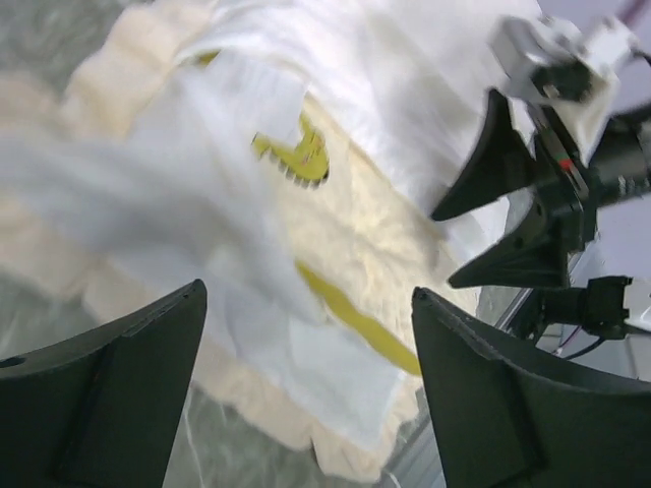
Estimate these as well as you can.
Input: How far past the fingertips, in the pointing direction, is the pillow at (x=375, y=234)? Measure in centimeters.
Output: About 12.7 cm.
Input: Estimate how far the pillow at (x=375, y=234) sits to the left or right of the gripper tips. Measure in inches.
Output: Right: 1.8 in.
